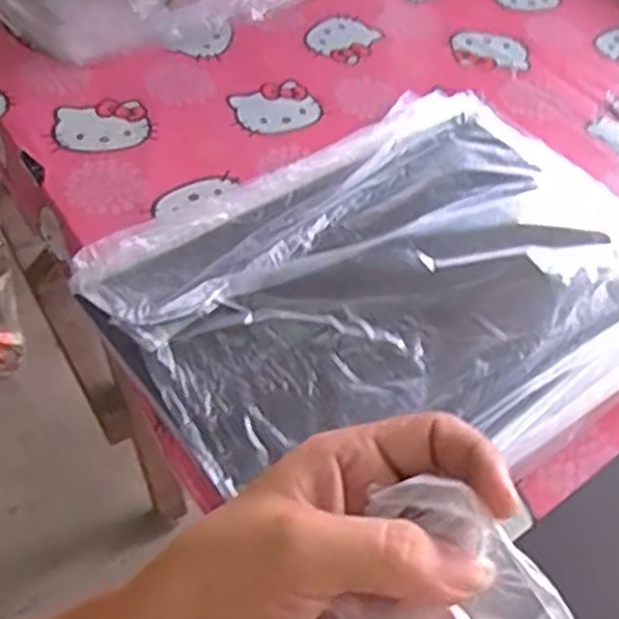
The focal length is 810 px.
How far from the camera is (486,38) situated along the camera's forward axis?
82.5cm

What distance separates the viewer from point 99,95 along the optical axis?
0.73 meters

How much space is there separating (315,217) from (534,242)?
6.48 inches

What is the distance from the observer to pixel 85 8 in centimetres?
74.2

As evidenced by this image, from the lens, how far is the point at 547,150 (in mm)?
691

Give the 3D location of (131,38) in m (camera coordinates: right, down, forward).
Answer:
(-0.172, -0.261, 0.772)

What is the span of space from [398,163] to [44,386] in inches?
46.04

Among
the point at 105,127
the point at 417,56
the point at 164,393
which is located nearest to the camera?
the point at 164,393

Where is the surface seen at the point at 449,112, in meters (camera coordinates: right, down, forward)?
(0.128, -0.180, 0.720)

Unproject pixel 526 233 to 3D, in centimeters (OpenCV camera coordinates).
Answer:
(16.2, -5.7, 59.1)

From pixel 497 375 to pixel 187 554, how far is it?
1.014 feet

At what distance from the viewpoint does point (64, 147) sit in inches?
27.18

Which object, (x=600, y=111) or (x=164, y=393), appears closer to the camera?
(x=164, y=393)

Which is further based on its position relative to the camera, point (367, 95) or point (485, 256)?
point (367, 95)

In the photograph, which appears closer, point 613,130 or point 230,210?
point 230,210

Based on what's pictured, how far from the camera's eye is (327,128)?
28.39 inches

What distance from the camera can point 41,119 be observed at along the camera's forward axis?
0.71 meters

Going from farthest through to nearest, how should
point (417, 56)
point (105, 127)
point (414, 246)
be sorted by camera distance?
point (417, 56) > point (105, 127) > point (414, 246)

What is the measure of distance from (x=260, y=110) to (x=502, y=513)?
21.54 inches

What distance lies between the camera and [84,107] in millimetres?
720

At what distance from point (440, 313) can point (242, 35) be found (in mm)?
418

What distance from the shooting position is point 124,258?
57.4 centimetres
